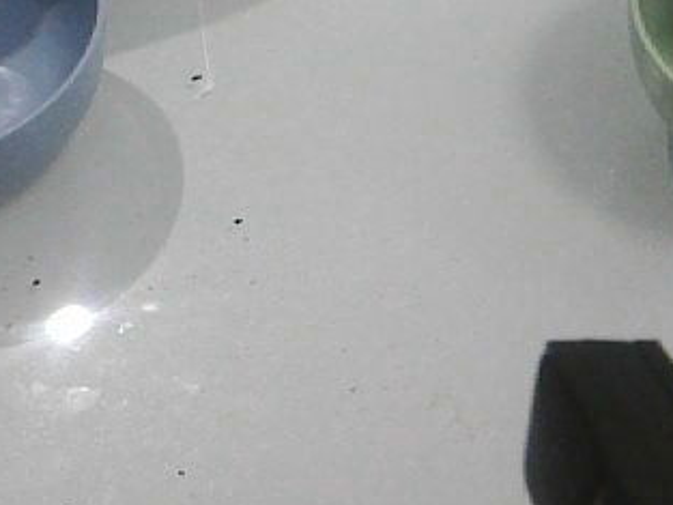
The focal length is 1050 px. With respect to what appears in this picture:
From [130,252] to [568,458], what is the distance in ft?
1.016

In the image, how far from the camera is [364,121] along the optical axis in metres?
0.422

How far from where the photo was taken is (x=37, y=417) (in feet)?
1.185

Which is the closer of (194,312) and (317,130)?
(194,312)

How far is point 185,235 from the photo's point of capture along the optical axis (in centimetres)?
39.8

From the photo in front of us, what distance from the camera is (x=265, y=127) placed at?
423mm

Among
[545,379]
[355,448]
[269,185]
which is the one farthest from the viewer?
[269,185]

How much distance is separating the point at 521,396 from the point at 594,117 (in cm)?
12.2

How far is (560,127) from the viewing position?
1.361 feet

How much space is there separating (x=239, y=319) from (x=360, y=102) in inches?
4.25

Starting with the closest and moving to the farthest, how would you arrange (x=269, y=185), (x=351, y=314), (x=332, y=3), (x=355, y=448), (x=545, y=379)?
1. (x=545, y=379)
2. (x=355, y=448)
3. (x=351, y=314)
4. (x=269, y=185)
5. (x=332, y=3)

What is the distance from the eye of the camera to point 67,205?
1.337 ft

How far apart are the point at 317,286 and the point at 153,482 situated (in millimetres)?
89

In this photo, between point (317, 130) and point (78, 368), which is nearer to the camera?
point (78, 368)

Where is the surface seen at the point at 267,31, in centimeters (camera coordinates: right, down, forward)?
(-3.0, -9.6, 45.2)

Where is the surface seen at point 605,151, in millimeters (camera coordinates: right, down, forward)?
(101, -39, 408)

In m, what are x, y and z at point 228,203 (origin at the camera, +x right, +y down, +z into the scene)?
(-0.041, -0.019, 0.405)

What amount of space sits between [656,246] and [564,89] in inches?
3.01

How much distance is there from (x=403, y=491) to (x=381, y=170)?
125mm

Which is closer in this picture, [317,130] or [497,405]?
[497,405]

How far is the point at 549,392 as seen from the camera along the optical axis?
0.108 meters

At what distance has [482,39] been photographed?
44.1 cm

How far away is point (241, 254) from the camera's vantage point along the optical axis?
39.2 centimetres
